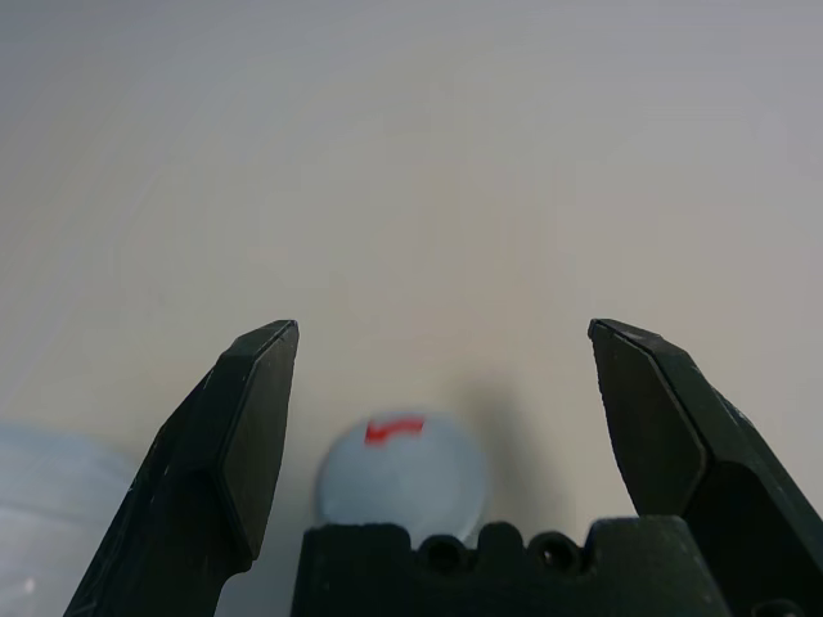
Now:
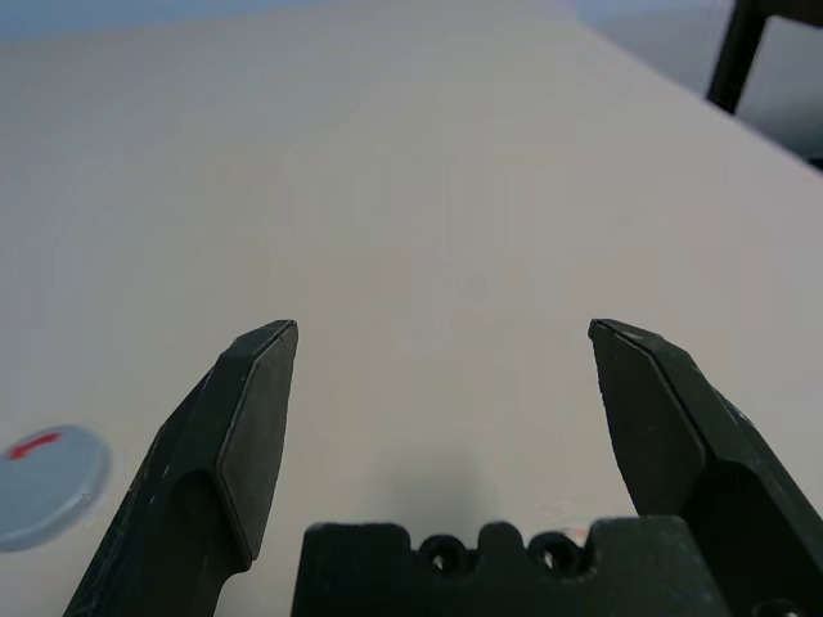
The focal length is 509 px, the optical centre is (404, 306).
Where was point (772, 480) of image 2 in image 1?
on the gripper
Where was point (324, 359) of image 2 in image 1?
[750, 386]
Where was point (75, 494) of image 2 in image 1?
[424, 490]
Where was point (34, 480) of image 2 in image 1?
[371, 452]
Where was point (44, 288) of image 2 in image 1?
[350, 198]
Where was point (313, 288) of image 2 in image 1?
[706, 270]
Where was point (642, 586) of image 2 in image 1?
on the gripper
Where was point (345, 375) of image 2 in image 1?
[792, 423]
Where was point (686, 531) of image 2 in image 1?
on the gripper
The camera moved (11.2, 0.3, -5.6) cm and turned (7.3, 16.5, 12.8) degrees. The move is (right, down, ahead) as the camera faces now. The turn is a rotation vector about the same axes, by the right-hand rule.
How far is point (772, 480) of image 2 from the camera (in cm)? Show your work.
In image 1: it moves with the camera, so can't triangulate
Estimated depth ≈ 7.3 cm
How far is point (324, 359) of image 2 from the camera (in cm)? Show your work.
In image 1: (750, 386)
Lens distortion: small
Corrected for the turn = (750, 386) rotated by (-7.3, -16.5, -12.8) degrees = (586, 383)
Disparity in x = 586 - 324 = 262 px
Pixels from centre = 586 - 404 = 182 px
Depth = (focal length * move right - pixels from centre * move ahead) / disparity = (509 * 11.2 - 182 * (-5.6)) / 262 = (5700.8 - (-1019.2)) / 262 = 6720 / 262 = 25.6 cm
